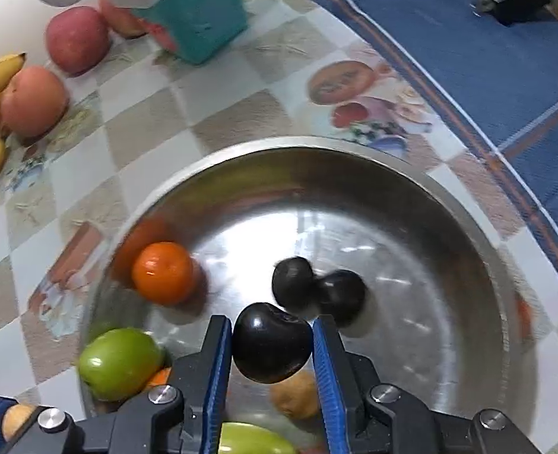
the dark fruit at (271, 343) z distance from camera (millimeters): 112
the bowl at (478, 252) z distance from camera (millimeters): 155
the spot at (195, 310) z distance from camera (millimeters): 210
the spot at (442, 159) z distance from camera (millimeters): 209
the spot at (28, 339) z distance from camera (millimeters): 228
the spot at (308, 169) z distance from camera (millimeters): 201
